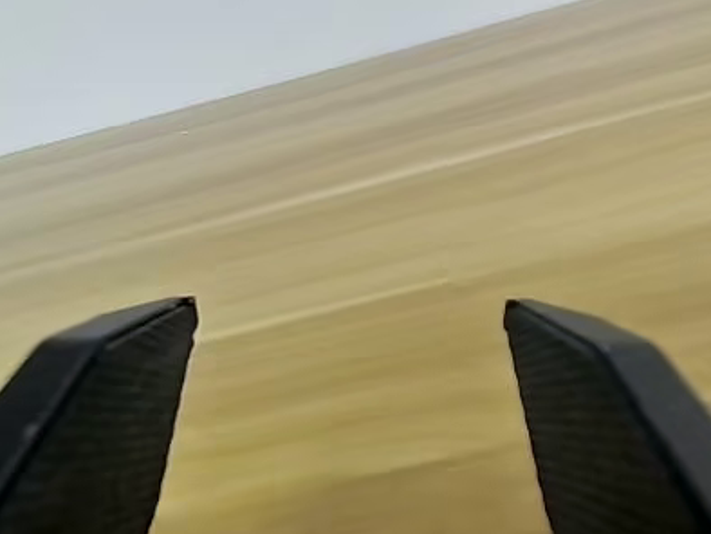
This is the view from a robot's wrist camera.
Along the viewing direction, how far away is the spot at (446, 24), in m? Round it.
0.47m
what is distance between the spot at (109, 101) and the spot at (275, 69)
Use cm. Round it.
15cm
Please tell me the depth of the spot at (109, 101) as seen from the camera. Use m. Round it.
0.48m
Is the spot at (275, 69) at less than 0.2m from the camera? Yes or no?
no
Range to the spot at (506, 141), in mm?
296mm
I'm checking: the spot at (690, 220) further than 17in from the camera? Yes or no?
no
